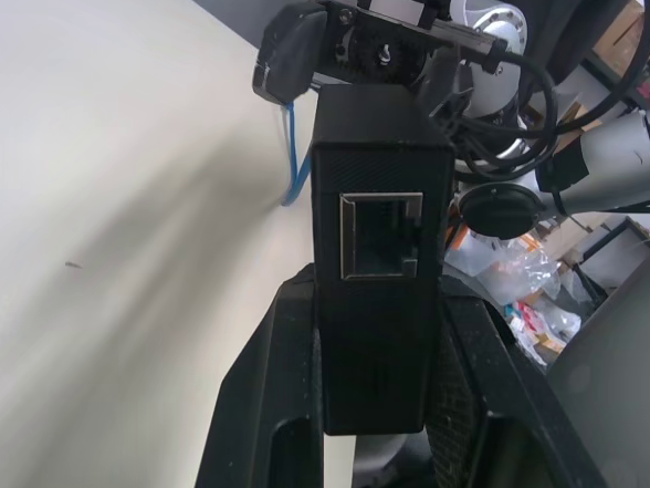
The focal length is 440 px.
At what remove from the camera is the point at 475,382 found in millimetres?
62

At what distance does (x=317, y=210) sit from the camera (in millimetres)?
73

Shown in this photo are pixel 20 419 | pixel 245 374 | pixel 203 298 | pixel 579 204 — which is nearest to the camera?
pixel 245 374

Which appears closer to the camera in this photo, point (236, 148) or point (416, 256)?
point (416, 256)

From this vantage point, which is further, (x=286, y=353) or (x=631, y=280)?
(x=631, y=280)

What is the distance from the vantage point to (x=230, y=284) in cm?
25.8

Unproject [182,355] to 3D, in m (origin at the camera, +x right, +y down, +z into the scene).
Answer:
(-0.067, 0.053, 0.206)

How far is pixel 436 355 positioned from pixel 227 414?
37mm

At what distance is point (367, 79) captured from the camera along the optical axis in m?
0.20

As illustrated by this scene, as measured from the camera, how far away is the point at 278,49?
16.5 centimetres

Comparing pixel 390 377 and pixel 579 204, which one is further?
pixel 579 204

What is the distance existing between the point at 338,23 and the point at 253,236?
152 mm

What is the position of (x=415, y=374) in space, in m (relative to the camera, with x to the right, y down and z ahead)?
(0.016, 0.024, 0.079)

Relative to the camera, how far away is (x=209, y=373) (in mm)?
208

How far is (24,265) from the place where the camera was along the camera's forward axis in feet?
0.61

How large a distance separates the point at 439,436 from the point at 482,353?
0.063ft

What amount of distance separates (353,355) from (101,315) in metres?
0.16

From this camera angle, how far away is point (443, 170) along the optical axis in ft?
0.23

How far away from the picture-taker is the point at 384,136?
0.07 m

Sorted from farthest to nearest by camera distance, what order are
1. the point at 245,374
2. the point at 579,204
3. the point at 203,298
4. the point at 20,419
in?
the point at 579,204, the point at 203,298, the point at 20,419, the point at 245,374

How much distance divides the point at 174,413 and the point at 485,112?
0.27 meters

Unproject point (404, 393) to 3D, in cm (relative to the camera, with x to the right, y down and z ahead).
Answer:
(1.5, 2.8, 8.1)
